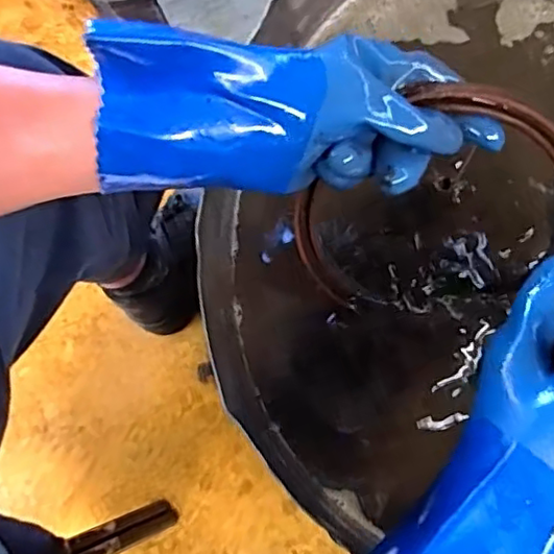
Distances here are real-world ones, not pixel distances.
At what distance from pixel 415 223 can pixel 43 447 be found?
0.567 m

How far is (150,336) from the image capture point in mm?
830

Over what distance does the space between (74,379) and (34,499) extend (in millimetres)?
149

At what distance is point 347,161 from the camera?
359 mm

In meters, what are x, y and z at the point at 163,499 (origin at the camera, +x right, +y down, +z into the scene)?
(-0.132, 0.266, 0.779)

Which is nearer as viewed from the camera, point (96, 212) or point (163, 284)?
point (96, 212)

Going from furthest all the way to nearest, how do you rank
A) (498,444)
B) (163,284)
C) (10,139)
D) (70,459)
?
(70,459) > (163,284) > (10,139) > (498,444)

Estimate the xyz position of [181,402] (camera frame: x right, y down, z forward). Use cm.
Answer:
(-11.5, 15.6, 80.6)

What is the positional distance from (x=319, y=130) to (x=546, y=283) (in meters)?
0.142

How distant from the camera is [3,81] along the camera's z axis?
1.147ft

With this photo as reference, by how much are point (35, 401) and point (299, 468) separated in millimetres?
479

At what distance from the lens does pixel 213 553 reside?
754mm

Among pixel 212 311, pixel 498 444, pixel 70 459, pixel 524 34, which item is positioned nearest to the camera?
pixel 498 444

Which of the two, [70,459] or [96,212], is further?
[70,459]

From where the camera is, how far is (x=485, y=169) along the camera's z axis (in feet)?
1.623

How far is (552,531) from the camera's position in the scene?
0.275 meters

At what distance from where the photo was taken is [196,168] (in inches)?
14.29

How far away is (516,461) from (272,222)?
317 millimetres

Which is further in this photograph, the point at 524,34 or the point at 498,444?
the point at 524,34

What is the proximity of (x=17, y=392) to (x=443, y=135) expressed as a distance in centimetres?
67.4

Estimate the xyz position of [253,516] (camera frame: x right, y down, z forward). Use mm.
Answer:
(-26, 284, 757)

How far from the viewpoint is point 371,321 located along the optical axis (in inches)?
19.17

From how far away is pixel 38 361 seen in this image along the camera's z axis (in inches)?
33.50
